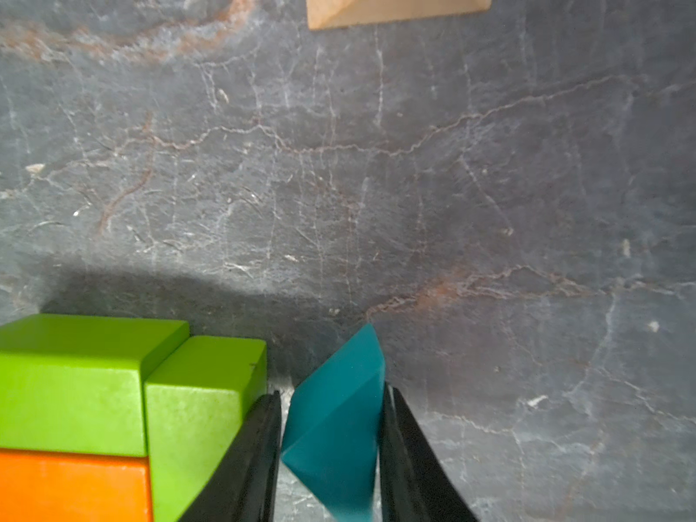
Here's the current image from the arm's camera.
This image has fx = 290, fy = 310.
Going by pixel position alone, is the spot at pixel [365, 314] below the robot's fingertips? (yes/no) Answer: no
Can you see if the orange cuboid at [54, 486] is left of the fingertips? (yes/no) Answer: yes
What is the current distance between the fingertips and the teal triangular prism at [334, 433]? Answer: 0.8 centimeters
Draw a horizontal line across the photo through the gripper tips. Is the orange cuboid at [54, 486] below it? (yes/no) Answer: yes
